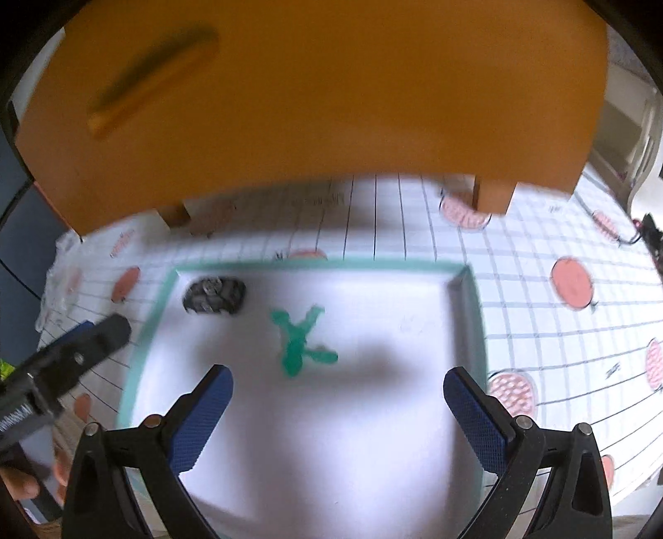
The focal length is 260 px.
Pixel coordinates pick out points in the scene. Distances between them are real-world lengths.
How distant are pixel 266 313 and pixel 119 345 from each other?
20.6cm

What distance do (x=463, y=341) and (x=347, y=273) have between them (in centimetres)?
10.7

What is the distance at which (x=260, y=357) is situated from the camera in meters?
0.196

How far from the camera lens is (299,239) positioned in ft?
0.860

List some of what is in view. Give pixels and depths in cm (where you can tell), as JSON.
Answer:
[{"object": "black toy car", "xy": [214, 295], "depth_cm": 20.7}, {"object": "long handle", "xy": [153, 77]}]

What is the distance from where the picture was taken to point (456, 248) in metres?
0.226

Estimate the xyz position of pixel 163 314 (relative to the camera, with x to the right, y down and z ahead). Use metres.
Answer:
(-0.178, 0.029, 0.222)

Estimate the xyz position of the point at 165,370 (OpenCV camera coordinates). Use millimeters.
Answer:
(-164, 81, 199)

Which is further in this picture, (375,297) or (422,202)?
(422,202)

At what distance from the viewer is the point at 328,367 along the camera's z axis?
0.183 m

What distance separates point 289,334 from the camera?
202 millimetres

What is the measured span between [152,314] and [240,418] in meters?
0.139

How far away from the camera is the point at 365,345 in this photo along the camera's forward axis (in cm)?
18.7

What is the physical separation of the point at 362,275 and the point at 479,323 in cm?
9.9

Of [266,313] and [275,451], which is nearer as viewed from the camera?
[275,451]

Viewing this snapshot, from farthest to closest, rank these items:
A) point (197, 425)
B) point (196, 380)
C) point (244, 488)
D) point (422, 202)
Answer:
1. point (422, 202)
2. point (196, 380)
3. point (244, 488)
4. point (197, 425)

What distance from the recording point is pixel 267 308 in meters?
0.218

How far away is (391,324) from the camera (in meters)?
0.192
